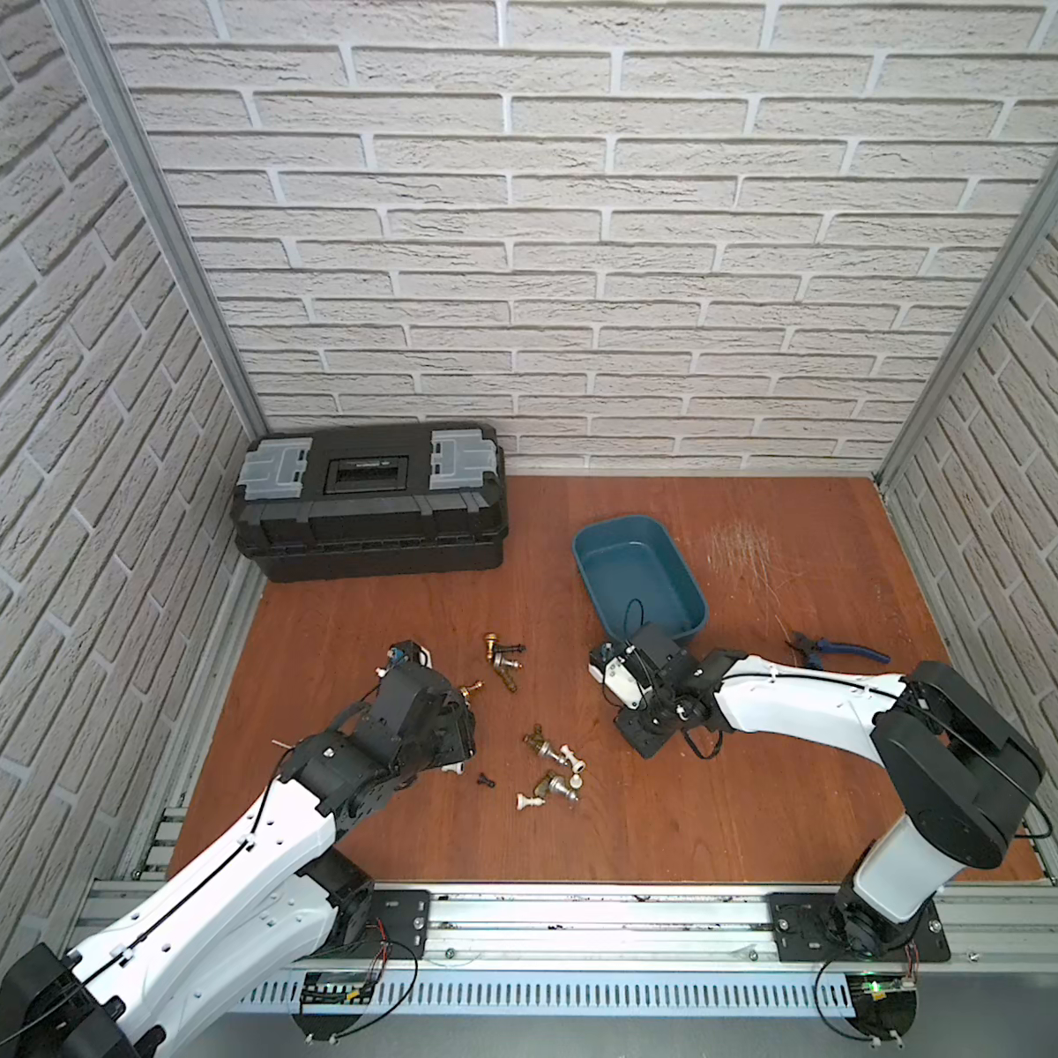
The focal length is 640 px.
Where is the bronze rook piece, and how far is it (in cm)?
(540, 789), 84.8 cm
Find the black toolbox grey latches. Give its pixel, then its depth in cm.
(398, 496), 95.5 cm
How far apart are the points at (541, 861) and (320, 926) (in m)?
0.28
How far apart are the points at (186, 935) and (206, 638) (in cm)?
67.7
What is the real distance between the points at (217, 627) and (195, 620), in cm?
7.1
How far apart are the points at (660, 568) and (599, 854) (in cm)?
46.2
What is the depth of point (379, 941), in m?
0.74
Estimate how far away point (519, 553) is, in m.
1.11
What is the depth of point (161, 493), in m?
0.90
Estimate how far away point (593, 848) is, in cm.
81.4
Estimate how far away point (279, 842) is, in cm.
50.4
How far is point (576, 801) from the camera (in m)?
0.84
